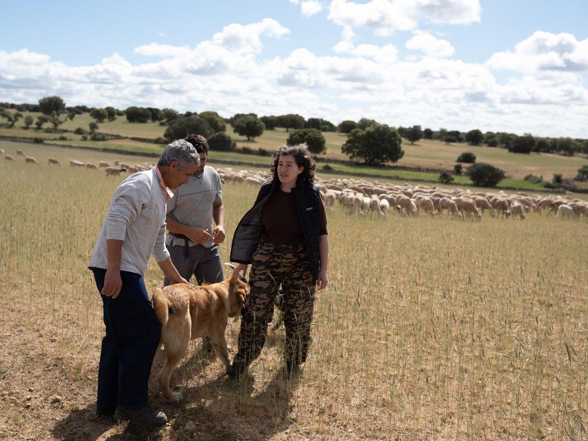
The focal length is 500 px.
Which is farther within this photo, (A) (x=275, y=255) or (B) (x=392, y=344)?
(B) (x=392, y=344)

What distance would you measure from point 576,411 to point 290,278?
9.72ft

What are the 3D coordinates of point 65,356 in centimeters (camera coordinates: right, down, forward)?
(-234, 139, 502)

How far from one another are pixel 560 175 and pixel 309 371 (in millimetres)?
57905

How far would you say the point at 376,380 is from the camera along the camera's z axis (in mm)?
5070

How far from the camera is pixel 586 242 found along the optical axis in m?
15.4

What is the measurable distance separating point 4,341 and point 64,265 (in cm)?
266

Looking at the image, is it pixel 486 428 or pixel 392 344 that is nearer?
pixel 486 428

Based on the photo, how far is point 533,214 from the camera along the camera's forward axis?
974 inches

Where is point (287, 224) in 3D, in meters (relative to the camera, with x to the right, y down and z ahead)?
(-0.06, 0.04, 4.60)

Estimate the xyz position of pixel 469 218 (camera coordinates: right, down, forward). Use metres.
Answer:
(7.16, -0.10, 20.41)

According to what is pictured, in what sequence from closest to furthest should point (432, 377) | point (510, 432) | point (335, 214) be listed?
point (510, 432)
point (432, 377)
point (335, 214)

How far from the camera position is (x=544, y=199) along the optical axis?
26054 mm

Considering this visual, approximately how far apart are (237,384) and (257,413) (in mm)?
476

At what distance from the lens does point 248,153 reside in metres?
62.7

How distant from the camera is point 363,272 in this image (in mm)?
8337

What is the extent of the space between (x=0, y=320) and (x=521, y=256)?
1089 centimetres

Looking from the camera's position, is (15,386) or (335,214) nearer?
(15,386)

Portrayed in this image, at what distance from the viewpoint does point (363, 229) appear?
14.7m

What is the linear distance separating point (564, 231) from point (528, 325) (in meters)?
12.7

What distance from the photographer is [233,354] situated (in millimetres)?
5403

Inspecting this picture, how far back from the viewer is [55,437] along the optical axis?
3.79 meters

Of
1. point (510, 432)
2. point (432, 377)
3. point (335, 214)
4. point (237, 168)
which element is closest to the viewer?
point (510, 432)
